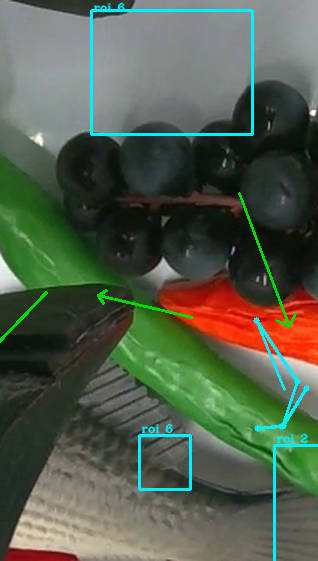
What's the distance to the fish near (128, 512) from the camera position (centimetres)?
About 20.0 centimeters
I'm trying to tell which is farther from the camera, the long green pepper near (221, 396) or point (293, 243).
The long green pepper near (221, 396)
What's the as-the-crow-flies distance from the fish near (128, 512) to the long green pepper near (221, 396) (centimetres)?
About 4.3 centimeters
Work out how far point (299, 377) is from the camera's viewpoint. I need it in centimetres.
About 20.0 centimeters
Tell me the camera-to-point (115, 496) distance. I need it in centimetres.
About 20.0 centimeters
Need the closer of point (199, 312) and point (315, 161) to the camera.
Point (315, 161)
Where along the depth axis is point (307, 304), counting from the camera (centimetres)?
About 17.2 centimeters
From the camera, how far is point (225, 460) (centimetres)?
About 20.4 centimeters
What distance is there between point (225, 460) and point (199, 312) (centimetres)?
About 4.8 centimeters
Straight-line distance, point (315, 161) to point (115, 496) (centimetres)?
About 11.0 centimeters
